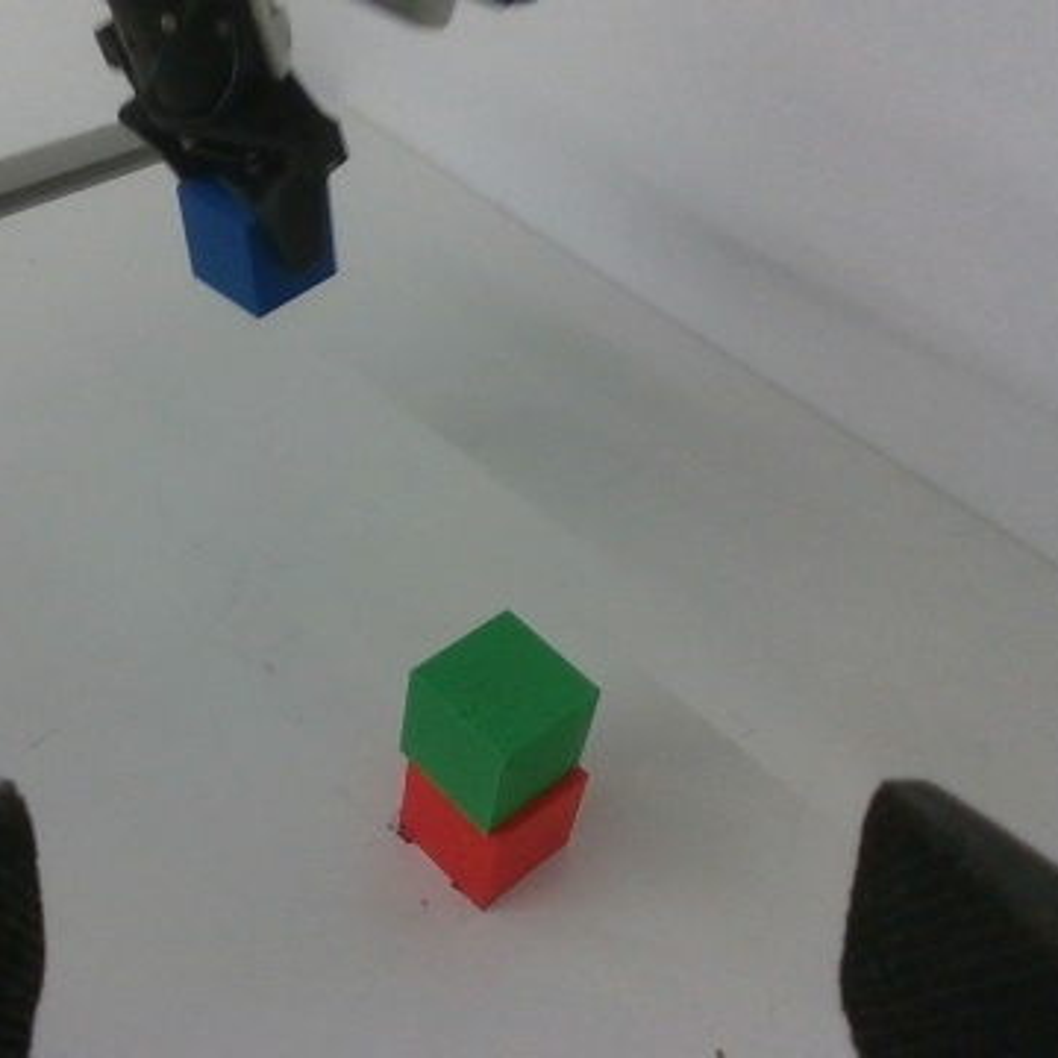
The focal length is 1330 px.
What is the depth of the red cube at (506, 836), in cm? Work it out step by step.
True size: about 6.8 cm
Edges: (400, 833), (567, 838)
Size in the image = sqrt((567 - 400)^2 + (838 - 833)^2) = 167 px
Depth = focal length * true size / size in the image = 1330 * 6.8 / 167 = 54.2 cm
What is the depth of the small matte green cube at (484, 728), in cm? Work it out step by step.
True size: about 6.5 cm
Edges: (434, 779), (556, 657)
Size in the image = sqrt((556 - 434)^2 + (779 - 657)^2) = 173 px
Depth = focal length * true size / size in the image = 1330 * 6.5 / 173 = 50.0 cm
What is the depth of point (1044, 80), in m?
0.578
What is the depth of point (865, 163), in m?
0.664
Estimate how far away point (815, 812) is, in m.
0.575
